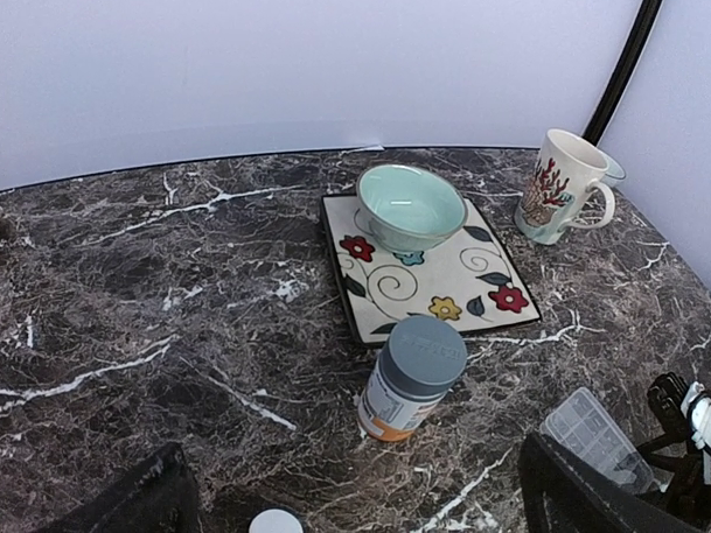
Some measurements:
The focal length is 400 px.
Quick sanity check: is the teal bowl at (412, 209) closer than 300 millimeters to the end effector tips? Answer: no
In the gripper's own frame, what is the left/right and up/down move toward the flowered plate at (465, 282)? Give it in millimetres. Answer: 121 millimeters to the right, 113 millimeters down
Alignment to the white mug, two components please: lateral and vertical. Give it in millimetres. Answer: 259 millimeters to the right, 13 millimeters up
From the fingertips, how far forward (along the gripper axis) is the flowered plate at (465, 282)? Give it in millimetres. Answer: 313 millimeters
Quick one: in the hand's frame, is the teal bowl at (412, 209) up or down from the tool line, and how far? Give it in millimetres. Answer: 47 millimeters down
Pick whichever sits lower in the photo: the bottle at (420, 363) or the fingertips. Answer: the fingertips
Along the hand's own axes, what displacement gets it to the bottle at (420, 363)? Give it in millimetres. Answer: 39 millimeters to the right, 65 millimeters down, 122 millimeters forward
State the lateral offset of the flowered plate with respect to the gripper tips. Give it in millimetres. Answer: 121 millimeters to the right
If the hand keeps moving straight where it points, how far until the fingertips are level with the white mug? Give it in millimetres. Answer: 365 millimeters
